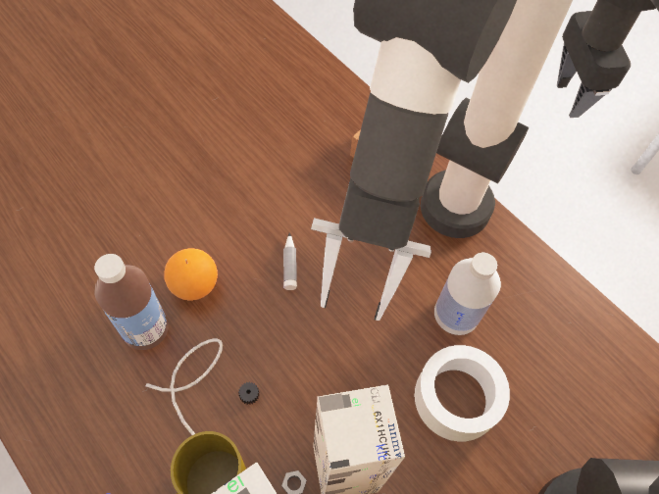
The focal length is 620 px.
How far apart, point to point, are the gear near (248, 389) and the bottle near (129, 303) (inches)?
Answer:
7.4 in
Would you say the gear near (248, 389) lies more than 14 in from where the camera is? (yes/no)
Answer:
Yes
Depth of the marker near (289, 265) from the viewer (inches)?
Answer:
34.4 in
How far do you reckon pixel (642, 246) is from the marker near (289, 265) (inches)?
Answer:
46.8 in
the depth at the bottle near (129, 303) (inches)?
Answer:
28.0 in
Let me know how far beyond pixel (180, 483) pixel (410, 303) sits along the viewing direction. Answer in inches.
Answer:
7.0 in
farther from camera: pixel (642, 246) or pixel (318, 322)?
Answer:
Pixel (642, 246)
